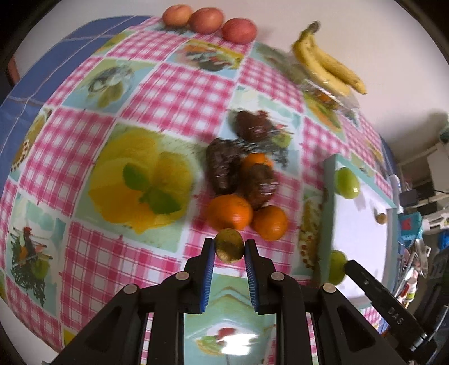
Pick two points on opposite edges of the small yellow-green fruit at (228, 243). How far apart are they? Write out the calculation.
Real size ~ 2.6 cm
Opposite edges: (228, 228), (230, 263)
Apparent size = sqrt((230 - 228)**2 + (263 - 228)**2) = 35 px
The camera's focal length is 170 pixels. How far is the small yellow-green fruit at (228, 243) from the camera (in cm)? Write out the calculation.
Depth = focal length * real size / apparent size = 170 * 2.6 / 35 = 12.6 cm
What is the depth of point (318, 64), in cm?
21.7
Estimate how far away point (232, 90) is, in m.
0.214
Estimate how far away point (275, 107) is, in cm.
23.1
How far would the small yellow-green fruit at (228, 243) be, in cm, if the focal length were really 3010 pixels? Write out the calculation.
Depth = focal length * real size / apparent size = 3010 * 2.6 / 35 = 223.6 cm
